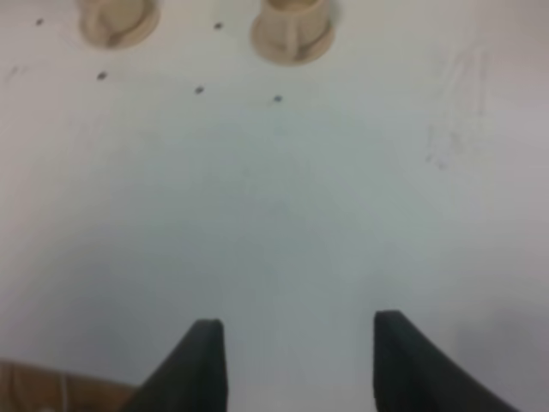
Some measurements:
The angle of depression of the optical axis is 60°.
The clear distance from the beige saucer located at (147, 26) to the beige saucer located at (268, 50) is 0.09m.
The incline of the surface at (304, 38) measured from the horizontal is 86°.
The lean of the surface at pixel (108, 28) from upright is 6°.
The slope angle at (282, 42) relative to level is 87°.
